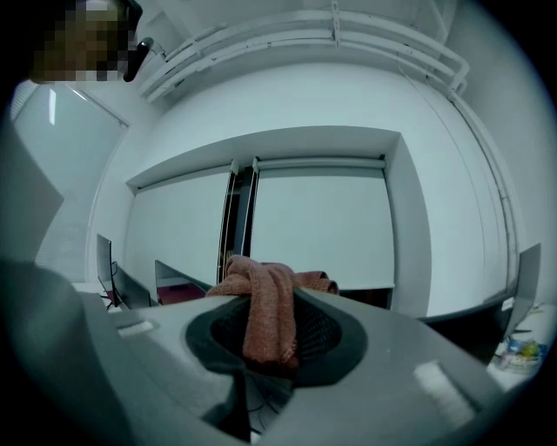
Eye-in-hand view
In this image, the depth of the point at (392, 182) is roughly 52 cm.
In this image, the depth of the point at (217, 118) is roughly 64 cm.
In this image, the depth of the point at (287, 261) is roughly 58 cm.
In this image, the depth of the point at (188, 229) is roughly 69 cm.
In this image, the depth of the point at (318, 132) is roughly 51 cm.
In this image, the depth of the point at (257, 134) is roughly 55 cm.
